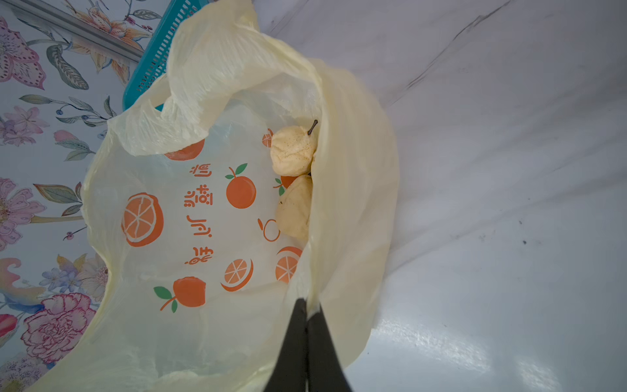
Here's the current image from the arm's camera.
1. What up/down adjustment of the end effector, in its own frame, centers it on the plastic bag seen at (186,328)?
down 13.6 centimeters
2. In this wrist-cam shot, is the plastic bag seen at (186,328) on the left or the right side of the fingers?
left
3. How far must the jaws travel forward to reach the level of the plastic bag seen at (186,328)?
approx. 7.9 centimeters
